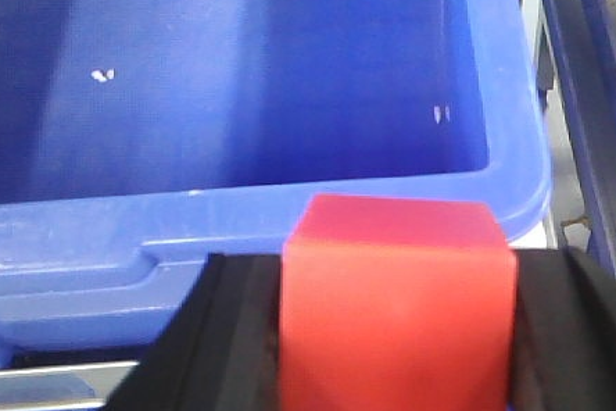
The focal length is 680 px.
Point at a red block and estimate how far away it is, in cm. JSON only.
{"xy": [397, 328], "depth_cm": 9.5}
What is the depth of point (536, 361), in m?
0.084
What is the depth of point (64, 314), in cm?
30.0
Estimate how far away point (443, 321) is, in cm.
9.5
